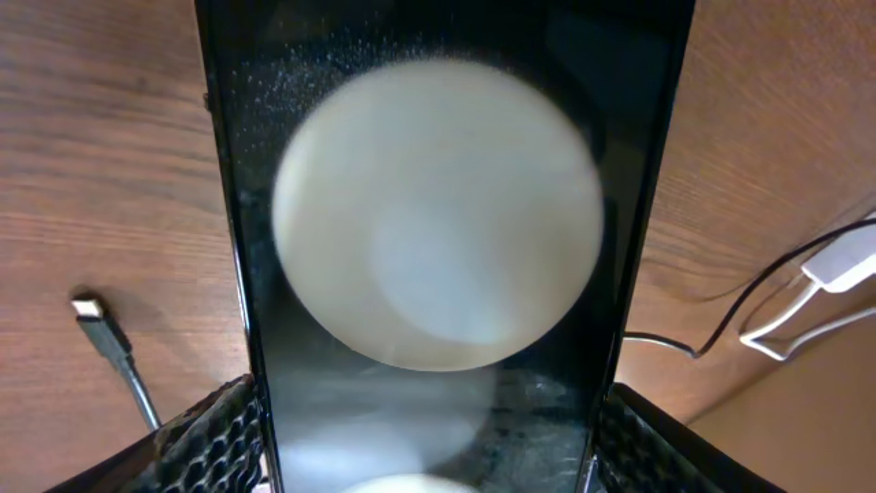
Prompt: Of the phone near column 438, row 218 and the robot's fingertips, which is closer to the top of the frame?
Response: the phone near column 438, row 218

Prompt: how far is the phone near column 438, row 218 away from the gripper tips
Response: 4.3 cm

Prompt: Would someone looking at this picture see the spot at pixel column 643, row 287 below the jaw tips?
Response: no

